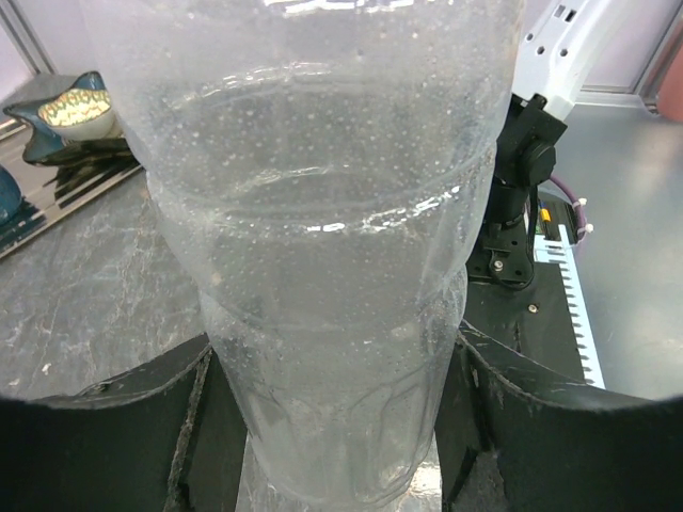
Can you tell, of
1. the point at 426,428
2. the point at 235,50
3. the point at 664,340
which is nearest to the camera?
the point at 235,50

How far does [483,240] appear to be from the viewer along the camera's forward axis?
43.7 cm

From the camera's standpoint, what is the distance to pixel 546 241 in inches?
17.97

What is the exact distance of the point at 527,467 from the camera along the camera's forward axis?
0.222 feet

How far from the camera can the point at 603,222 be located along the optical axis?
47.1 centimetres

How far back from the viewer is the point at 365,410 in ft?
0.315

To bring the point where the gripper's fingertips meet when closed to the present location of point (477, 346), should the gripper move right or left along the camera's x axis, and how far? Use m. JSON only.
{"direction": "right", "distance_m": 0.033}

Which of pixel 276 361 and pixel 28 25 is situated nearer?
pixel 276 361

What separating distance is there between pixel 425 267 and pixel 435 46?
40 mm

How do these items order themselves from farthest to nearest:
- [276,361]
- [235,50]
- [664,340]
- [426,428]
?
[664,340]
[426,428]
[276,361]
[235,50]

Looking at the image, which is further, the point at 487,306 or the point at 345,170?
the point at 487,306

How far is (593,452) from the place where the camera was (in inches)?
2.02

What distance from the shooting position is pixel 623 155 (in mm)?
547

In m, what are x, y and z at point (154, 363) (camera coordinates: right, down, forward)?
(-0.043, 0.024, 0.093)

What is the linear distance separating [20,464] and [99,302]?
425 mm

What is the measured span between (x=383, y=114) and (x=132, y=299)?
0.417m

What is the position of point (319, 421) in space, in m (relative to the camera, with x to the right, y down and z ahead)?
(-0.006, 0.038, 0.097)

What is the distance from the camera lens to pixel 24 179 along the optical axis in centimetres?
53.3

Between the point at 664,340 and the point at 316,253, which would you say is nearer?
the point at 316,253

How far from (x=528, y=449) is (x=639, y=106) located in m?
0.731

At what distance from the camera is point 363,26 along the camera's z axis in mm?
64

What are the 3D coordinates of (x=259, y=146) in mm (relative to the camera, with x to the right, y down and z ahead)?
(-14, -18, 69)

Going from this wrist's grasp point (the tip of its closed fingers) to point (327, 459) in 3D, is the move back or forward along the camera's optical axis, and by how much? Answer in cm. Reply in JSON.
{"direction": "back", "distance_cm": 4.5}

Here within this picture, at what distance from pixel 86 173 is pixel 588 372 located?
0.613 m

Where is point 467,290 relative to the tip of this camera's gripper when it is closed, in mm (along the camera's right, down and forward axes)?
(121, 14, 265)

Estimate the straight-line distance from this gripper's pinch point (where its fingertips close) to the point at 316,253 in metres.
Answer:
0.077
